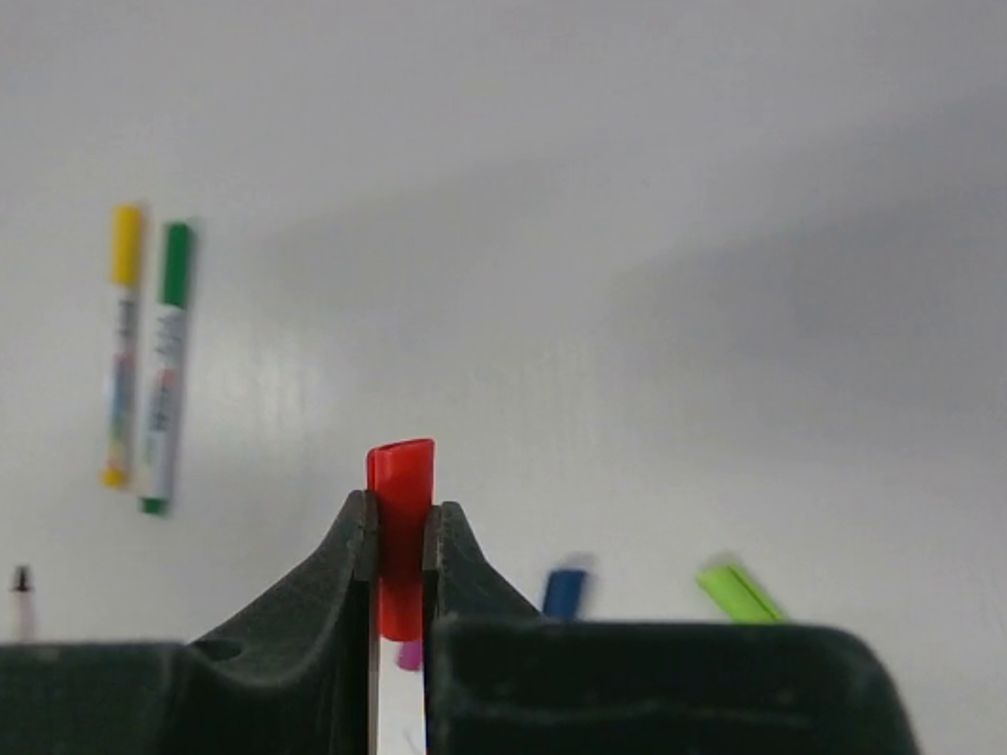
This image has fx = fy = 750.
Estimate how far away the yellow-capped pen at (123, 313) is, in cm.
37.9
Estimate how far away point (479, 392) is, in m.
0.31
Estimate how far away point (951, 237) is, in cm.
26.4
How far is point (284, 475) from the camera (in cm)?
33.2
